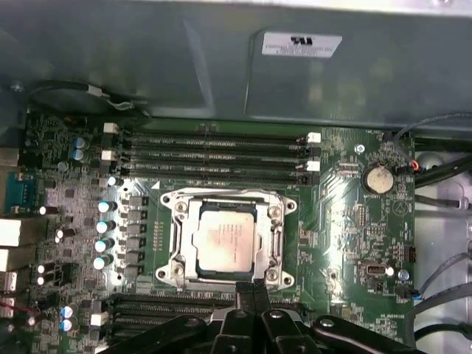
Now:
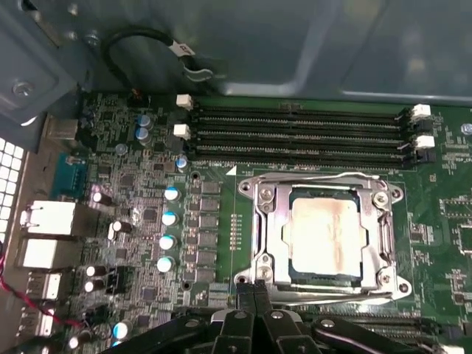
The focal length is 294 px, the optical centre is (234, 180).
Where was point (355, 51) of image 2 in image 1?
[244, 96]
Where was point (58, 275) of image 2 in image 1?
[15, 273]
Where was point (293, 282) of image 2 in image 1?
[200, 276]
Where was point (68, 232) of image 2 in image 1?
[17, 244]
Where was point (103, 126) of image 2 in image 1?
[47, 145]
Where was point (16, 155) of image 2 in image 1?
out of view
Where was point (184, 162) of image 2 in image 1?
[114, 180]
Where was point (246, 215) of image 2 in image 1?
[167, 223]
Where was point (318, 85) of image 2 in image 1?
[228, 113]
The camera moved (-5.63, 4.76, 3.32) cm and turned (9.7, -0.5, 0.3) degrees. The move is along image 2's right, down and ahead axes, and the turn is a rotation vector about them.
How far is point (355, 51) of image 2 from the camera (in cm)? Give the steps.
Same point in image 1: (244, 96)
Lens distortion: small
Corrected for the turn = (244, 96) rotated by (-9.7, 0.5, -0.3) degrees = (246, 148)
Parallax in x = 246 - 355 = -109 px
Pixels from centre = 246 - 234 = 12 px
Depth = (focal length × move right - pixels from centre × move ahead) / parallax = (294 × (-5.63) - 12 × 3.32) / (-109) = (-1655.22 - 39.84) / (-109) = -1695.06 / (-109) = 15.6 cm
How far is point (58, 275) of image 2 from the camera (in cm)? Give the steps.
Same point in image 1: (15, 273)
Lens distortion: small
Corrected for the turn = (15, 273) rotated by (-9.7, 0.5, -0.3) degrees = (4, 332)
Parallax in y = 332 - 275 = 57 px
Pixels from centre = 332 - 180 = 152 px
Depth = (focal length × move down - pixels from centre × move ahead) / parallax = (294 × 4.76 - 152 × 3.32) / 57 = (1399.44 - 504.64) / 57 = 894.8 / 57 = 15.7 cm
